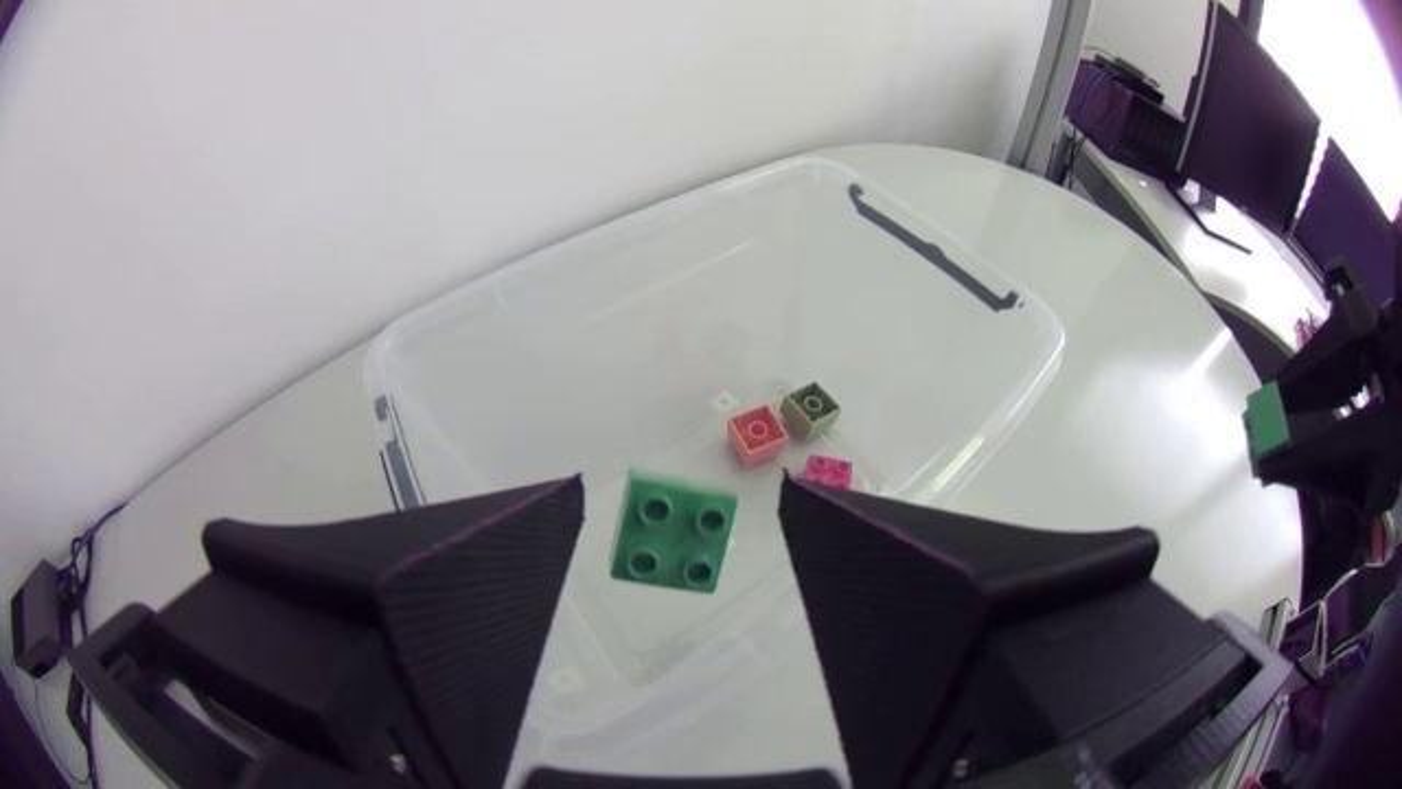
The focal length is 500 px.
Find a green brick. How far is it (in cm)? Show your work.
Pixel: (680, 516)
Edges: (618, 524), (725, 546)
Span in the image = sqrt((725 - 618)**2 + (546 - 524)**2) = 109 px
Physical span ~ 2.8 cm
Distance from the camera = focal length * physical span / span in the image = 500 * 2.8 / 109 = 12.8 cm
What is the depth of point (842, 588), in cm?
7.4
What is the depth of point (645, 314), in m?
0.270
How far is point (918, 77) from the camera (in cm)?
73.6
